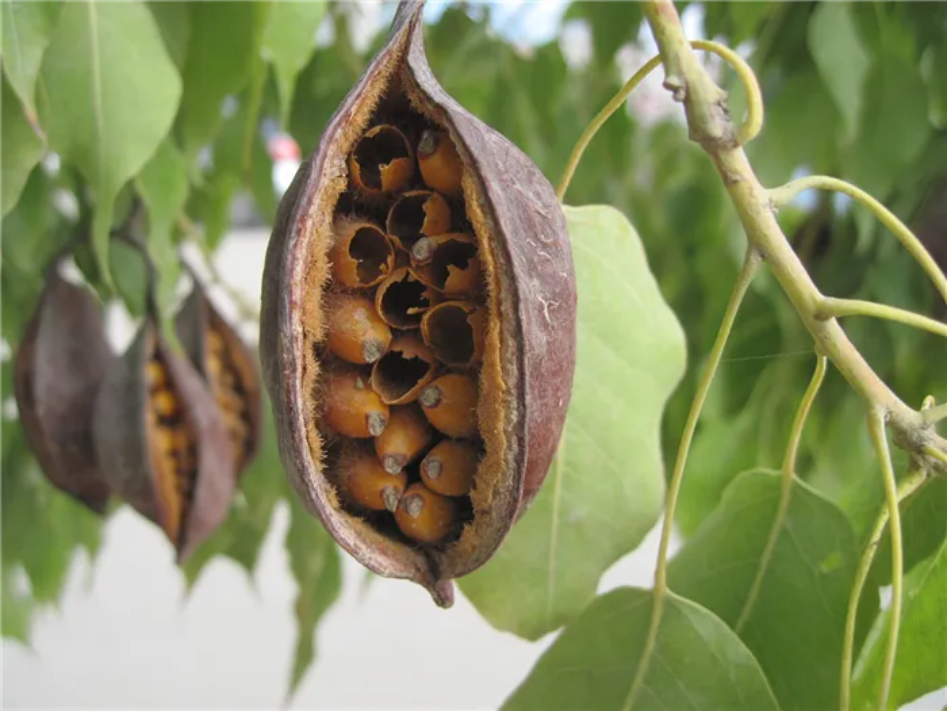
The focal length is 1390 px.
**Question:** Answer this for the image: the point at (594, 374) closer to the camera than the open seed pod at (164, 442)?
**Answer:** Yes.

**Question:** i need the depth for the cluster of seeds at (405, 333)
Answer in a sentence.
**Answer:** Its depth is about 19.3cm.

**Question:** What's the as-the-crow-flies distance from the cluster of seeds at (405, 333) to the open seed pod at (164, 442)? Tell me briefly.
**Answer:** 11.3cm or so.

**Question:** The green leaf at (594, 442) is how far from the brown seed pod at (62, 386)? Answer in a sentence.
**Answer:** They're about 12.6cm apart.

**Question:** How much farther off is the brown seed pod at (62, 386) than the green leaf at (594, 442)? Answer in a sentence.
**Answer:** Depth difference is 6.8cm.

